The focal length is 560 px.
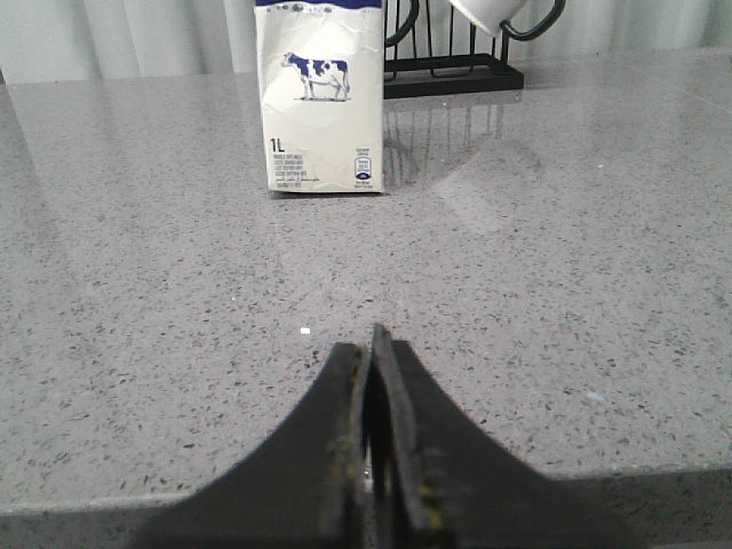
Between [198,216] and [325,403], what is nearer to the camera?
[325,403]

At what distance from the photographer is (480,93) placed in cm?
58.3

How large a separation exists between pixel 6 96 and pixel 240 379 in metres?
0.632

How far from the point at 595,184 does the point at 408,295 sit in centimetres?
17.4

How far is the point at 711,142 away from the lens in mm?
417

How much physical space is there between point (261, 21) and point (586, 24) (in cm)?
56.4

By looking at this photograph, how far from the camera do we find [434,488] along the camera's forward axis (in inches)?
2.56

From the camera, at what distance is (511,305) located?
0.246 metres

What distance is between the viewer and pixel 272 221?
33.4 centimetres

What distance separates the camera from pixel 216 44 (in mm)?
720

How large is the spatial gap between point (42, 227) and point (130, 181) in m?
0.076

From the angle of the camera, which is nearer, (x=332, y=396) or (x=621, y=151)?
(x=332, y=396)

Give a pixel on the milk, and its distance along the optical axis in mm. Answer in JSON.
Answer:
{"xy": [320, 97], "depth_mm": 327}

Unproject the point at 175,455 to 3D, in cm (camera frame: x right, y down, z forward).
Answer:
(-6.1, 6.6, 18.1)

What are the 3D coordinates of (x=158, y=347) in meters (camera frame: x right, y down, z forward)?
(-0.086, 0.040, 0.231)

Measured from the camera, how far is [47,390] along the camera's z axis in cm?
21.1

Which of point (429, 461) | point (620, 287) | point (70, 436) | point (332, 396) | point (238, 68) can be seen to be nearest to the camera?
point (429, 461)

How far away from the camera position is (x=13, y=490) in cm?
17.3
